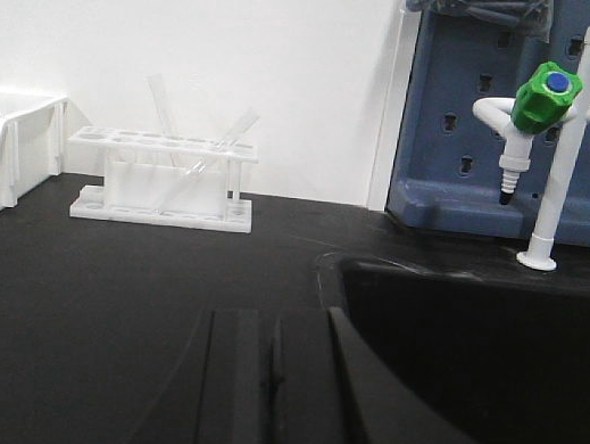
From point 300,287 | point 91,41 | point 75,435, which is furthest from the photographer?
point 91,41

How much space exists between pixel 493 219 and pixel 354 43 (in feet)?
1.003

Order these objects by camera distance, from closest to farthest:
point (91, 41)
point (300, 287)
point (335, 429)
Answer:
point (335, 429) < point (300, 287) < point (91, 41)

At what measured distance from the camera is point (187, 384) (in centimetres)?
9.0

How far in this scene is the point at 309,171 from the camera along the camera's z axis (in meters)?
0.841

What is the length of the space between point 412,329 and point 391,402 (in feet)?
1.953

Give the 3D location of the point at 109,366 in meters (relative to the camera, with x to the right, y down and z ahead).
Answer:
(-0.136, 0.105, 0.414)

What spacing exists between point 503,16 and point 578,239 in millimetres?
308

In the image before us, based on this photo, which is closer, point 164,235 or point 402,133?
point 164,235

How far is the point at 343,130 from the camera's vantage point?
32.62 inches

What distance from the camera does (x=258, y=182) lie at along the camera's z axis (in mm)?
846

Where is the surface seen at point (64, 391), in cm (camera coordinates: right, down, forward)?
(-15.7, 11.5, 38.4)

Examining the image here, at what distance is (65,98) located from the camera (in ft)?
2.601

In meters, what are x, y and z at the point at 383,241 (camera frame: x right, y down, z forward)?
(0.110, 0.025, 0.710)

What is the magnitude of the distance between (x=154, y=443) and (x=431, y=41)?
76.4 centimetres

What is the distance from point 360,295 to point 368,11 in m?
0.398

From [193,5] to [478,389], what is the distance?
61.6 centimetres

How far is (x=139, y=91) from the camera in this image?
804 mm

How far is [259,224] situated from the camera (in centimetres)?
72.0

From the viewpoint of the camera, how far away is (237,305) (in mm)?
519

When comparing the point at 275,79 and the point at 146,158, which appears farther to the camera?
the point at 275,79

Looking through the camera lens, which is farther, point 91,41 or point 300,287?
point 91,41

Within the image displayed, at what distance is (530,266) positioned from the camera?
0.702 metres
